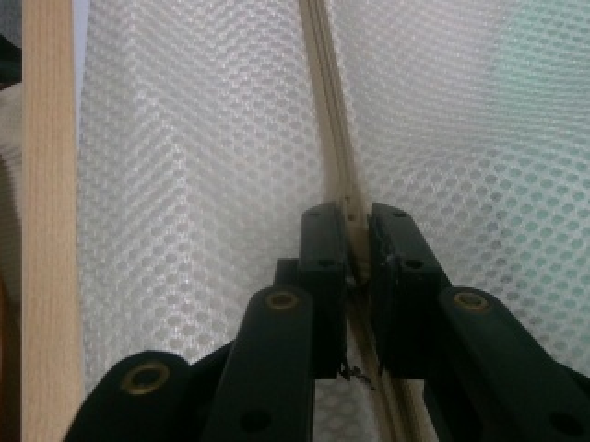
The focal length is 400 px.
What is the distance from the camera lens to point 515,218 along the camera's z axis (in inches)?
4.39

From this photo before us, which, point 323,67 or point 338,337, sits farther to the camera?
point 323,67

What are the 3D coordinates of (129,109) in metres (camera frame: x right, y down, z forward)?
(-0.051, -0.035, 0.127)

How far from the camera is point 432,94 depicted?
0.131 metres

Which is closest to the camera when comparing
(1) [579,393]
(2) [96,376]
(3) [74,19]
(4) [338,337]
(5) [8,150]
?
(1) [579,393]

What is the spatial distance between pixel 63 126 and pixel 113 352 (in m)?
0.089

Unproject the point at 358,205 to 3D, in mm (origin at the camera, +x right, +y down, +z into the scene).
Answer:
(17, -4, 103)

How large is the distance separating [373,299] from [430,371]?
0.062 ft

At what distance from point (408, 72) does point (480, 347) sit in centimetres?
10.4

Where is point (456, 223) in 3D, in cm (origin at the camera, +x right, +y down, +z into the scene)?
(4.8, 0.1, 11.5)

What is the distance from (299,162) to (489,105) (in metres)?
0.068

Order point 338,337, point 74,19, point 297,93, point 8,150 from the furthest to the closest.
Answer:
1. point 8,150
2. point 74,19
3. point 297,93
4. point 338,337

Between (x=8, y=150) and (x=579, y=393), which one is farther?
(x=8, y=150)

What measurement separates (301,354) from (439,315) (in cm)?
2.7

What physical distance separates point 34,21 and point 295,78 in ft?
0.367

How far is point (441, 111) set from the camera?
12.8 centimetres

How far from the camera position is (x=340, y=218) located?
3.79 inches

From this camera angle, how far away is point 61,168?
146 millimetres

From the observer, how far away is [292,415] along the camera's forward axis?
4.9cm

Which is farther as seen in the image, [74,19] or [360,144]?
[74,19]

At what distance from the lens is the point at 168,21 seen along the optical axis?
0.138m

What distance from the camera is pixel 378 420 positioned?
0.282 ft

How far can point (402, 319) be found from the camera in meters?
0.075
